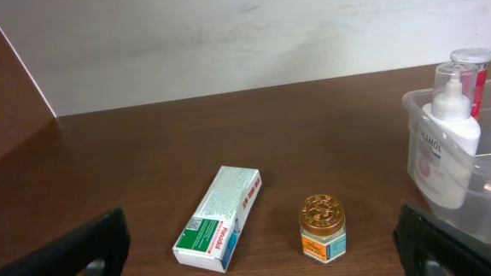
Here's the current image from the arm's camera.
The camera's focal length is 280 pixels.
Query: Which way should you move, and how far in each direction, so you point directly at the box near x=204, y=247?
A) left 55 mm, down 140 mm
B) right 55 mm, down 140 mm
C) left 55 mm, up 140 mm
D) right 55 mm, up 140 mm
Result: A
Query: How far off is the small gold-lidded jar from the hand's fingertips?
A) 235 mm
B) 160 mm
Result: B
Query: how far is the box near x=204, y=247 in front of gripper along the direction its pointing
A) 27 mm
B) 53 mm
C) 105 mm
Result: C
